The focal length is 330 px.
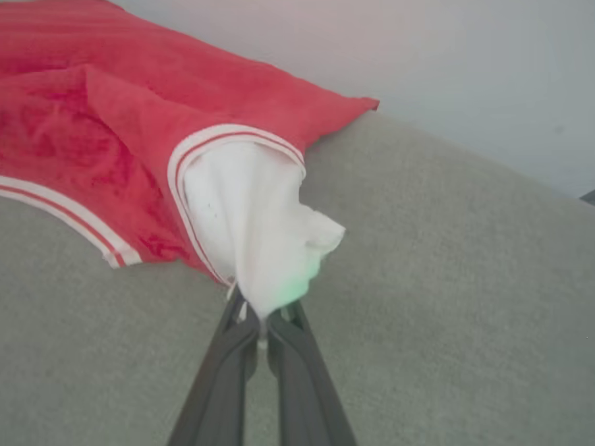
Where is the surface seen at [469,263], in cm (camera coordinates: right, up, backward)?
(12.6, -3.0, -25.5)

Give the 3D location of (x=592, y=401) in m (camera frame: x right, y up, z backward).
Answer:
(0.196, -0.119, -0.227)

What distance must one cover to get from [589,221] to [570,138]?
186 millimetres

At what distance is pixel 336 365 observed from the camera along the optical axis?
8.01 inches

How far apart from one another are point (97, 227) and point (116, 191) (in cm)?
3.0

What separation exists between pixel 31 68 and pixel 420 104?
43.1cm

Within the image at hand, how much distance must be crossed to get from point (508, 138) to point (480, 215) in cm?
24.1

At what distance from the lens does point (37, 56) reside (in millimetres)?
236

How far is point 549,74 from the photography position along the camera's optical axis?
0.371 m

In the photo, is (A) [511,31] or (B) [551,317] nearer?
(B) [551,317]

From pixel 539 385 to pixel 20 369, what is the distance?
332mm

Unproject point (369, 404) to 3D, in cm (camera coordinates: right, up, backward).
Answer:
(4.3, -10.8, -19.8)

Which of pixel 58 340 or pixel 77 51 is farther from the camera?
pixel 77 51

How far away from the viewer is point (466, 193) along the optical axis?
0.288 m

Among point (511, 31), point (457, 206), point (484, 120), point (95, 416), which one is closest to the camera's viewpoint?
point (95, 416)

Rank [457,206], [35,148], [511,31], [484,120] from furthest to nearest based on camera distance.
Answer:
[484,120], [511,31], [457,206], [35,148]

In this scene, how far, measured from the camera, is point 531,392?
22.0 centimetres

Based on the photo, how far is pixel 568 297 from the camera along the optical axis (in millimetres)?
260

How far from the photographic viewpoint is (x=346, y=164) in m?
0.277

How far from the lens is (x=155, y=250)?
0.215 m

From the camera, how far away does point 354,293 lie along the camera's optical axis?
0.226 m

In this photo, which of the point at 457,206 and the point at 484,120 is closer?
the point at 457,206

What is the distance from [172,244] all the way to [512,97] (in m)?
0.419
